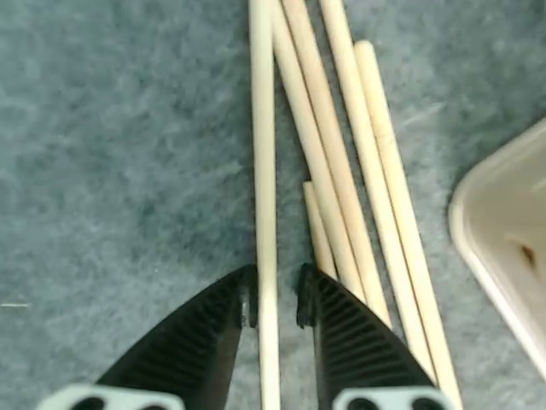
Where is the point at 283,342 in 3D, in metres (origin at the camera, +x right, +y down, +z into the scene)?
(0.000, 0.044, 0.123)

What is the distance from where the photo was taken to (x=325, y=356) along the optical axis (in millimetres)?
89

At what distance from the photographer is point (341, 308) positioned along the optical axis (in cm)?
10.2

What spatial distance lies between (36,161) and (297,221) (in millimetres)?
78

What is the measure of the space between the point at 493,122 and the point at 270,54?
68 mm

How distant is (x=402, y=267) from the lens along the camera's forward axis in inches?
4.65

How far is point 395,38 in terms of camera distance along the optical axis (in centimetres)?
10.9

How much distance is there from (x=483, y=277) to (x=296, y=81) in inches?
3.22

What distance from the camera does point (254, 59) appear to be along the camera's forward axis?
0.345ft

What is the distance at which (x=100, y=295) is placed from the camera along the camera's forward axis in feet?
0.392

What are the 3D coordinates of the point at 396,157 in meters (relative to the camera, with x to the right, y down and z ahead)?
(0.033, -0.014, 0.113)

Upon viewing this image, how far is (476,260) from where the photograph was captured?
4.64 inches

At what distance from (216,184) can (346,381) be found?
2.51 inches

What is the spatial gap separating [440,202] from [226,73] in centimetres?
7.4

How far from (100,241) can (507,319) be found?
0.423ft

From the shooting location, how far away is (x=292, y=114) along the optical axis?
111 millimetres

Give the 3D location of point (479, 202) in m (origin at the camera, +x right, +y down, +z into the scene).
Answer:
(0.056, -0.001, 0.110)

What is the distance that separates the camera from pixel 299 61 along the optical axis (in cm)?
10.8
